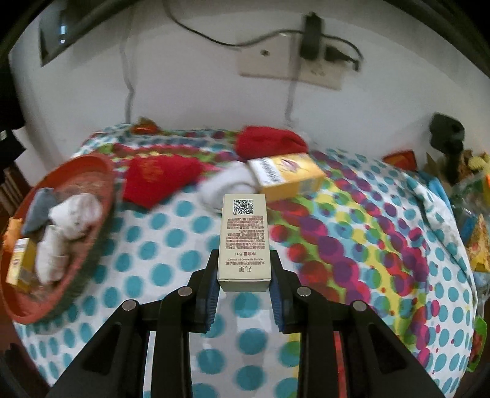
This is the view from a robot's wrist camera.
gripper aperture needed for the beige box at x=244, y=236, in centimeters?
2.8
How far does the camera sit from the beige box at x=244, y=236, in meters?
0.107
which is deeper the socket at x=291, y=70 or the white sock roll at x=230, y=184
socket
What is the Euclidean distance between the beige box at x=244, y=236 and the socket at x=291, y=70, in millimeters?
272
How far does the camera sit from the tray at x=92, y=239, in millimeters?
141
